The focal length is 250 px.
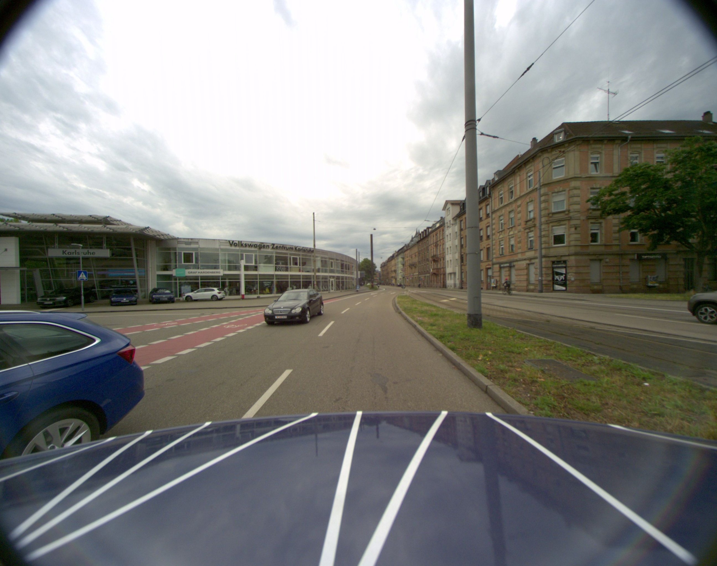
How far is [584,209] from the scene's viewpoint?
82.3 feet

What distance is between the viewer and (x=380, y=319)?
11.5 meters

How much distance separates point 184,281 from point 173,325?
20621 millimetres

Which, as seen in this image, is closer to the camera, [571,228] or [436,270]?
[571,228]

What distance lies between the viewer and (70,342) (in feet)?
7.65

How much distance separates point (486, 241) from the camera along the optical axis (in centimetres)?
3916

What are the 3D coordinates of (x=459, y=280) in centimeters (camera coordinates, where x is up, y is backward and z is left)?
(113, -4986, -1980)

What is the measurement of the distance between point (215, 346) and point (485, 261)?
40.4 metres

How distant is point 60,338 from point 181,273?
105ft

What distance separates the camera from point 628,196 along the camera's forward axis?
20840 millimetres

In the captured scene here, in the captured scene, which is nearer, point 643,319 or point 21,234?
point 643,319

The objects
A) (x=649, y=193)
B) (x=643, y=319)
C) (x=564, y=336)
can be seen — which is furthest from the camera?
(x=649, y=193)

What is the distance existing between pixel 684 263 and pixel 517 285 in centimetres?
1458

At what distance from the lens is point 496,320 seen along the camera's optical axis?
10.5 metres

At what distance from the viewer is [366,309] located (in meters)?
15.9

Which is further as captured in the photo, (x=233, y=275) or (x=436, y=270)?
(x=436, y=270)

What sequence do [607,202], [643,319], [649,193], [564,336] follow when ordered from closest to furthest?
1. [564,336]
2. [643,319]
3. [649,193]
4. [607,202]

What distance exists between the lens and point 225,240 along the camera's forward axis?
101 ft

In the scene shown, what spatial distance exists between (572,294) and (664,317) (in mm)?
15805

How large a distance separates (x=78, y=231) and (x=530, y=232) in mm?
46141

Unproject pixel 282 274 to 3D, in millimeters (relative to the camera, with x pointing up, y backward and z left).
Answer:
(1576, -35241, 10774)

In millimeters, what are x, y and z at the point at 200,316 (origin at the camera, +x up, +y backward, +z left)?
(-1872, -15456, 9801)

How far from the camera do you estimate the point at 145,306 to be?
22431 mm
